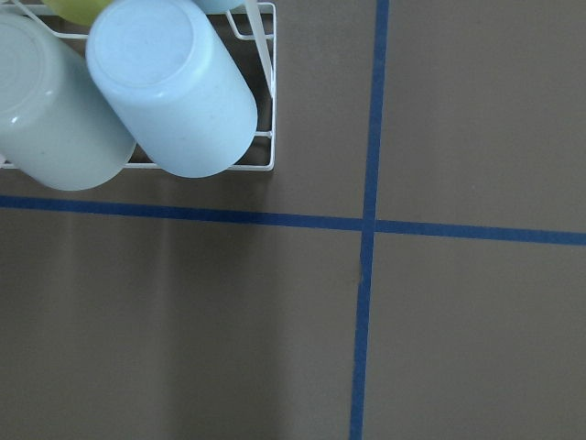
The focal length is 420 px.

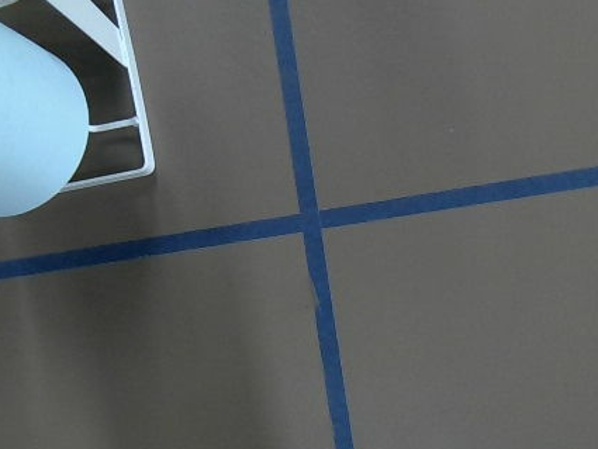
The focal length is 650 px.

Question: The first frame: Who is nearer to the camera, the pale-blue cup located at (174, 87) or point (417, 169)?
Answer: pale-blue cup located at (174, 87)

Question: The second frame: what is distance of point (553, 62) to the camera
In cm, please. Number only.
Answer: 33.9

